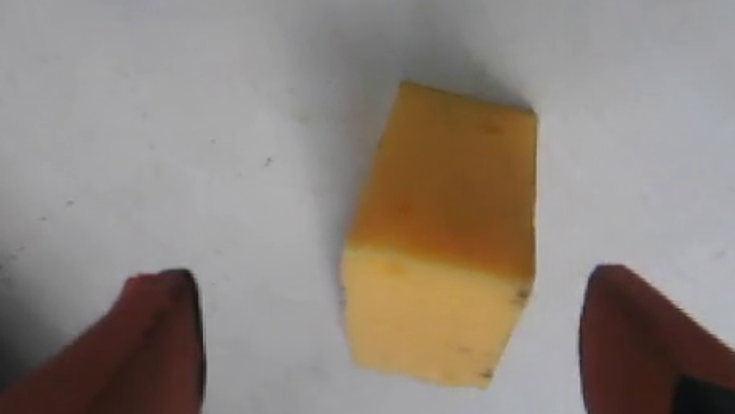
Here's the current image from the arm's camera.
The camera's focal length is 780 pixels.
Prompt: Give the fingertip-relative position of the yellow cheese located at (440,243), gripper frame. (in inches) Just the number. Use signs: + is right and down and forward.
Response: [+0.3, -0.2, +0.6]

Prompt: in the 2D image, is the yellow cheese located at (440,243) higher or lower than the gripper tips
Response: higher

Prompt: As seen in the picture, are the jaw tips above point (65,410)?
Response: yes

